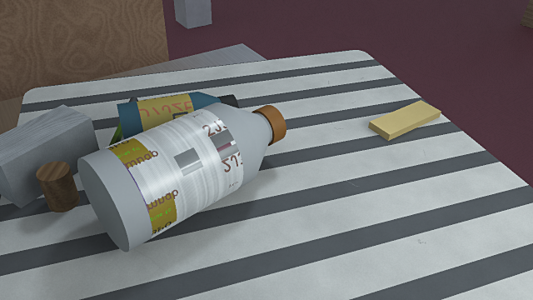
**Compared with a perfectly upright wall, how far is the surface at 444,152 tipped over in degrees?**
90

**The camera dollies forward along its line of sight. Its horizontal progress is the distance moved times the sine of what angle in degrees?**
52

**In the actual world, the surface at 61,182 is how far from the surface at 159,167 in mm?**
82

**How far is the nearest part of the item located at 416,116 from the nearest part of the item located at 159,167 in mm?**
100

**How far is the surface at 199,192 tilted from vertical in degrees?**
6

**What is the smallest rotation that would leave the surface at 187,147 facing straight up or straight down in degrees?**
29

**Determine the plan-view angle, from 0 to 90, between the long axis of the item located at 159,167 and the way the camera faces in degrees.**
46

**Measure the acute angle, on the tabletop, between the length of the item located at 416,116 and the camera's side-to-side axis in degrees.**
35

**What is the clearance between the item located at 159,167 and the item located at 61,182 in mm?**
15

